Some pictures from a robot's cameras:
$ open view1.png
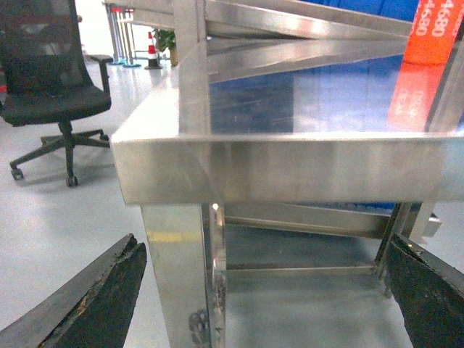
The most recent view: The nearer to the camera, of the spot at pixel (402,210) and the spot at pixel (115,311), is the spot at pixel (115,311).
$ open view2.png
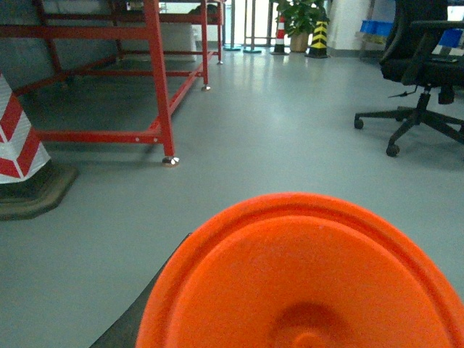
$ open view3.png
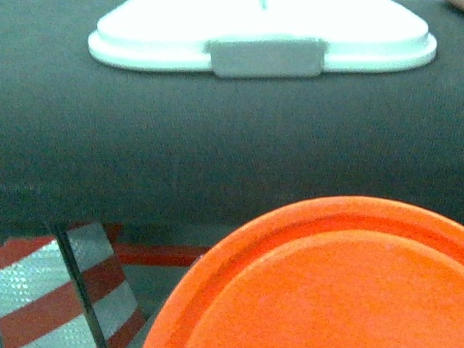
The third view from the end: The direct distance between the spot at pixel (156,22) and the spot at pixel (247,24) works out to 210 millimeters.
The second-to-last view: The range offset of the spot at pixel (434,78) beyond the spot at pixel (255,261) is 1193 millimeters.
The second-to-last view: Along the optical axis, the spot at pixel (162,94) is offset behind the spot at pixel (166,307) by 1074 millimeters.
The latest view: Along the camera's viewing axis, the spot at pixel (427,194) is 196 millimeters out.
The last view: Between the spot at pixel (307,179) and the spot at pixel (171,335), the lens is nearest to the spot at pixel (171,335).
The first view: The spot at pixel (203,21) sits 621 millimeters from the camera.
